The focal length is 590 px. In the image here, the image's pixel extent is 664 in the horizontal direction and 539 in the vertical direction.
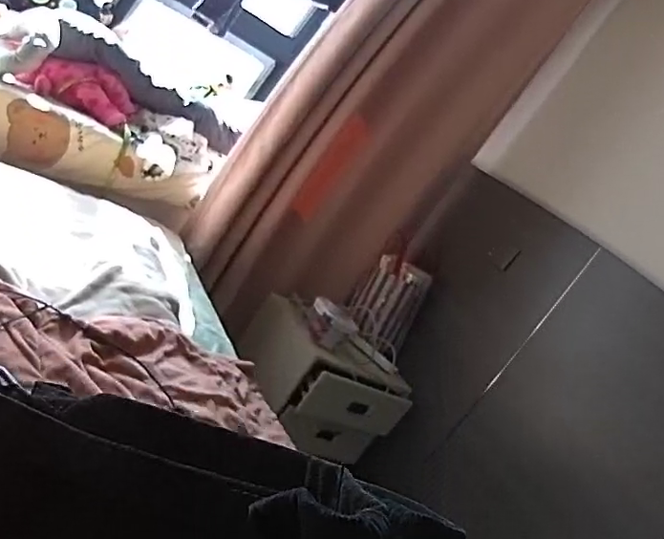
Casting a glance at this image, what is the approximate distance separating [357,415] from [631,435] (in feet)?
2.569

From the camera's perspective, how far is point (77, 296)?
943mm

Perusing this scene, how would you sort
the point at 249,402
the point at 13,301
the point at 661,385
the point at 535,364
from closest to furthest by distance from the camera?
the point at 13,301 < the point at 249,402 < the point at 661,385 < the point at 535,364

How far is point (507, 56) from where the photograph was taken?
1834 mm

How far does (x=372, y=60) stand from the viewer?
160.8 cm

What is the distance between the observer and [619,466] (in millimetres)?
1290

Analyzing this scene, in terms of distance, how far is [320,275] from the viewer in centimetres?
188.6

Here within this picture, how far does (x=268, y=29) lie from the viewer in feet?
7.743

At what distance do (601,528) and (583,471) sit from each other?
0.516ft

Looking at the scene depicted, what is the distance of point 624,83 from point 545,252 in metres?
0.688

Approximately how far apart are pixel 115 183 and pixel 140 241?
12.65 inches

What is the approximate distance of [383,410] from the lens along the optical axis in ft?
5.667

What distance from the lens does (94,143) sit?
4.911 feet

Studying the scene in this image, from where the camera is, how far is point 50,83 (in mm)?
1454

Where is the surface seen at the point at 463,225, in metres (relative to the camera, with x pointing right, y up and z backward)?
(0.438, 0.159, -1.961)

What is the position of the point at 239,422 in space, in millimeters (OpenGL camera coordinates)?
(-150, -242, -915)

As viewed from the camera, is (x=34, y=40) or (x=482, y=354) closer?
(x=34, y=40)

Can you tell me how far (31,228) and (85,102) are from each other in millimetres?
599

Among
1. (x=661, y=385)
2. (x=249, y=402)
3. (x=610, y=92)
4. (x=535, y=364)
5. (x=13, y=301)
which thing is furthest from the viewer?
(x=610, y=92)

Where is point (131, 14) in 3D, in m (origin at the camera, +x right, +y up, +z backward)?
(-0.783, 1.062, -2.129)

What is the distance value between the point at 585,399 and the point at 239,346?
1.021 metres

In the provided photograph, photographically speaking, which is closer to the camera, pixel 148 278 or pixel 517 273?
pixel 148 278

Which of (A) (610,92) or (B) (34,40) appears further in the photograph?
(A) (610,92)
